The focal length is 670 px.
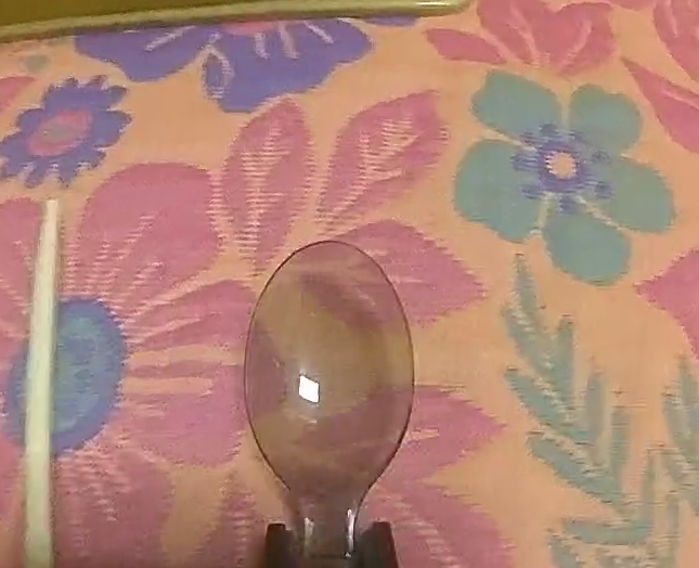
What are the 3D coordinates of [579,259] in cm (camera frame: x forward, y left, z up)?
(15.4, -5.5, 0.7)

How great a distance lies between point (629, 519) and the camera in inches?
4.89

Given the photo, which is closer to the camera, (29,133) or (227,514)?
(227,514)

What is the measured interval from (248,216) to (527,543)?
99 millimetres

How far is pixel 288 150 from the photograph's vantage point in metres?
0.172

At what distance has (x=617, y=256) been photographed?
0.508 ft

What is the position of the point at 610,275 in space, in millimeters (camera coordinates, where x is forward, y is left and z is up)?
(152, -63, 3)

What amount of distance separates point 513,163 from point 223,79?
85 mm

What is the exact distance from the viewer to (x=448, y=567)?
0.121m

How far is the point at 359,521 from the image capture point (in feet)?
0.414

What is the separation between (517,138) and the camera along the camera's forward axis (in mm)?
173

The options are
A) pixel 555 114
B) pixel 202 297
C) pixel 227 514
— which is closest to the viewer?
pixel 227 514

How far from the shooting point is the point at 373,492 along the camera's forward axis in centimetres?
12.9

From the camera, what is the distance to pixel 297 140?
174mm

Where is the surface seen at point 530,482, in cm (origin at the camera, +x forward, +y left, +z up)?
(12.9, -3.8, -4.0)

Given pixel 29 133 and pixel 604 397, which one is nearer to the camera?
pixel 604 397

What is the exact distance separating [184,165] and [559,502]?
12.3 centimetres

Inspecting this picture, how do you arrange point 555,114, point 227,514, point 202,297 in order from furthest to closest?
point 555,114 > point 202,297 > point 227,514

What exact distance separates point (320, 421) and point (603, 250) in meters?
0.081

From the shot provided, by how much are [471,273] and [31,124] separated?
13.6 centimetres

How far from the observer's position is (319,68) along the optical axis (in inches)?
7.36

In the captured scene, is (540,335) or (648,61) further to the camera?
(648,61)

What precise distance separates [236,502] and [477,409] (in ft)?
0.177
